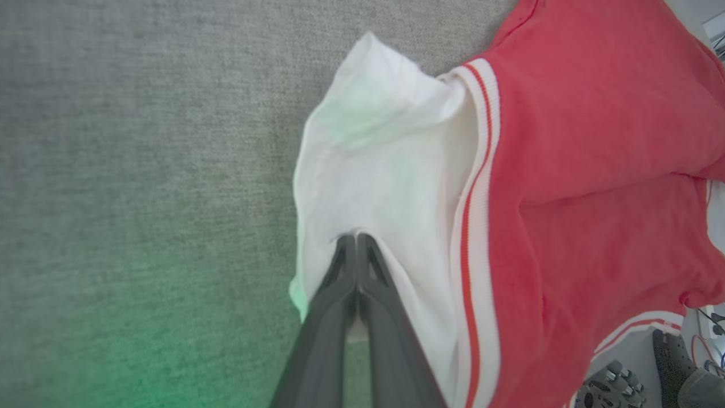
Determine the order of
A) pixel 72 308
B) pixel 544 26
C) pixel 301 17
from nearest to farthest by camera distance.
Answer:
pixel 72 308 < pixel 301 17 < pixel 544 26

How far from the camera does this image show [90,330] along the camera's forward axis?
0.230 feet

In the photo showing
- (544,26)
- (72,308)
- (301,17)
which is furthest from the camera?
(544,26)

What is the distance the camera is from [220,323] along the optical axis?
80 millimetres

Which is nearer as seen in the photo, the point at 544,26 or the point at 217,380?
the point at 217,380

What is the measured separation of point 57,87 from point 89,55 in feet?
0.040

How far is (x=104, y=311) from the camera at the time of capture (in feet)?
0.233

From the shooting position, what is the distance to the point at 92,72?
0.072 m

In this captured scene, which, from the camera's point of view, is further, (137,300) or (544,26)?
(544,26)

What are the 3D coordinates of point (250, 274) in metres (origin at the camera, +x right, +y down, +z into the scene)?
(-0.034, 0.021, 0.085)

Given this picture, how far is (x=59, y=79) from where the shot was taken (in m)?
0.069

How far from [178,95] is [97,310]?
63 mm

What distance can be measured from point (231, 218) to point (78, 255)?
0.128ft

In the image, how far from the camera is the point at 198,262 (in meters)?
0.078

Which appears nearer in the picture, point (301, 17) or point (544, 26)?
point (301, 17)

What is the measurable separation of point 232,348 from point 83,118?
7.6 centimetres

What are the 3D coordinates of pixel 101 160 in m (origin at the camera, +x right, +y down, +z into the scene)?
(-0.070, -0.012, 0.071)

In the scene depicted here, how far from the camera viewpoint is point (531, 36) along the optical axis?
153mm

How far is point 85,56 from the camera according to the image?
7.1 centimetres

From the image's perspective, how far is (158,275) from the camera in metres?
0.075

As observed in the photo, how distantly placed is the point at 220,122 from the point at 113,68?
32 mm

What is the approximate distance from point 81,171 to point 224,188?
3.6cm

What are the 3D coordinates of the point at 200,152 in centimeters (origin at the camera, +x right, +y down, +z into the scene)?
(-4.7, -1.5, 7.9)
